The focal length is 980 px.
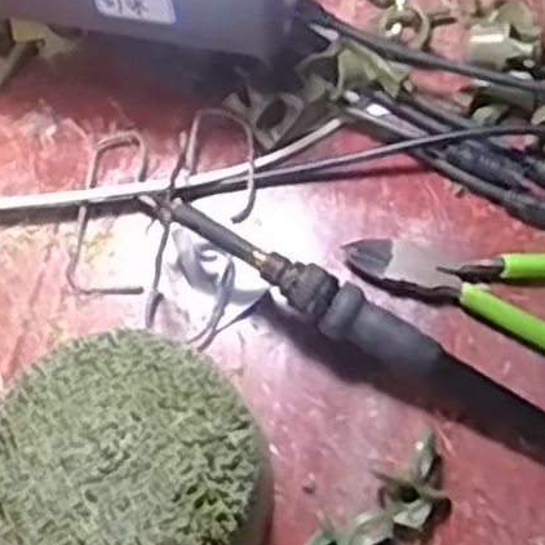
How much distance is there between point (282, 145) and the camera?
0.445 m

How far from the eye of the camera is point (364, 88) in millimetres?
452

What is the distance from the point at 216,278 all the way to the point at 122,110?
10.0cm

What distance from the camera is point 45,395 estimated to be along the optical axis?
1.185ft

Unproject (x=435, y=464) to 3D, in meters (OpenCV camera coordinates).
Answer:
(0.063, 0.075, 0.396)

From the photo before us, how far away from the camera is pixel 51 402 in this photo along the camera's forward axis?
14.17 inches

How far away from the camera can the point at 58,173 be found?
446mm

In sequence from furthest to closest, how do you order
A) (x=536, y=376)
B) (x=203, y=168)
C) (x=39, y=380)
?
1. (x=203, y=168)
2. (x=536, y=376)
3. (x=39, y=380)

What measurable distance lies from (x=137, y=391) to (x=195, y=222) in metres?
0.078

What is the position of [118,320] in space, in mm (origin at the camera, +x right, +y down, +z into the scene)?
(-67, 21, 420)

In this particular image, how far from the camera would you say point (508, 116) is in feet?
1.475

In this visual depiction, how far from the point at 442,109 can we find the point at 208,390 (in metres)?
0.176

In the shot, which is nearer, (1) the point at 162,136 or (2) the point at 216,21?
(2) the point at 216,21

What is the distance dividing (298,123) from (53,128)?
117 mm

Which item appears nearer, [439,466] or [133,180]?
[439,466]

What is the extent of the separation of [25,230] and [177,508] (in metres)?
0.156

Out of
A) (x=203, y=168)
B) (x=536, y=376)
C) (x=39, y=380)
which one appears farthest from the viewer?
(x=203, y=168)

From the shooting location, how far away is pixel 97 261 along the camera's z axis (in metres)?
0.429

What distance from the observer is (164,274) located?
16.66 inches

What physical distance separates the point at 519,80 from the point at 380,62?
0.061 metres

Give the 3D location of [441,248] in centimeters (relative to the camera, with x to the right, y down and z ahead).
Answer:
(7.2, -1.1, 42.6)

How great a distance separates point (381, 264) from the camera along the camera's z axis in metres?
0.420

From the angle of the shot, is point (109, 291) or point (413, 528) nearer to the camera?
point (413, 528)
